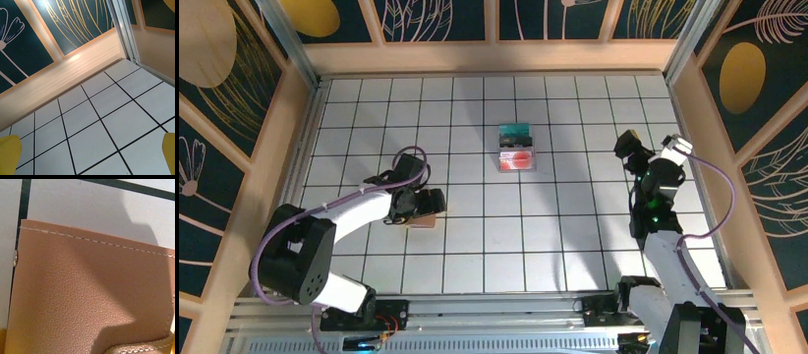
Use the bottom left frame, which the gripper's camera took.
<question>How far apart sideways are the gripper tips and the pale-stitched tan-brown leather card holder at (87, 311), and in what direction?</question>
<answer>0.1 cm to the left</answer>
<question>How far away from the viewer does the pale-stitched tan-brown leather card holder at (87, 311) sit?</question>
<answer>7.1 cm</answer>
